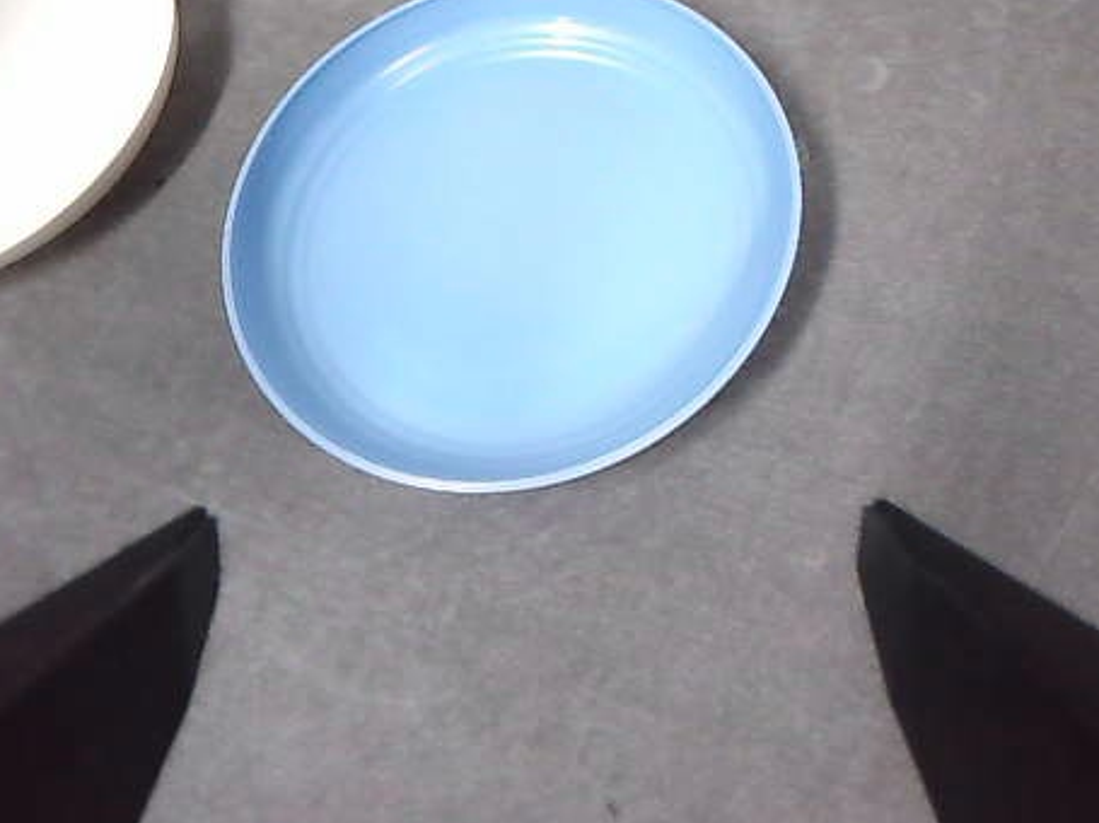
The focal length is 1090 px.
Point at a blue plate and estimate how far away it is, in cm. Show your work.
Position in the image: (510, 228)
Edges: (225, 232), (795, 232)
Size in pixels = 795 - 225 = 570 px
Physical size ≈ 19.6 cm
Distance = focal length × physical size / size in pixels = 1090 × 19.6 / 570 = 37.5 cm
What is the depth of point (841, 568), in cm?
32.3
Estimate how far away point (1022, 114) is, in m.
0.377
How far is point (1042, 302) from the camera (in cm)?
34.7
